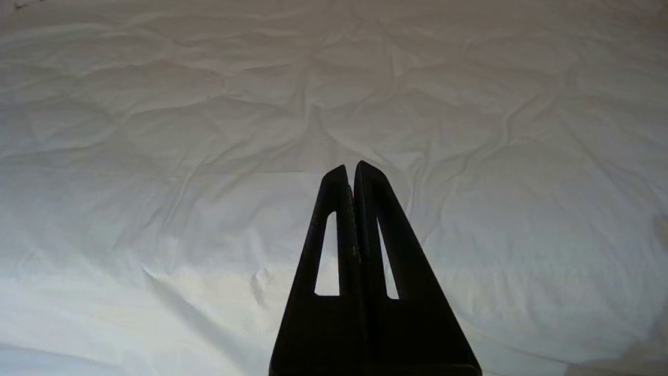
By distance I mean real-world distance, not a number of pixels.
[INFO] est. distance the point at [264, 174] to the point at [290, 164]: 38 mm
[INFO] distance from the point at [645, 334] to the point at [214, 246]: 520 mm
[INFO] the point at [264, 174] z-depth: 495 mm
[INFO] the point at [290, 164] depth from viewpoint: 511 mm
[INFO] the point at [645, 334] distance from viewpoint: 473 mm
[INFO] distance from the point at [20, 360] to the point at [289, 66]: 610 mm
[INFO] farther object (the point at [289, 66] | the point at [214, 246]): the point at [289, 66]
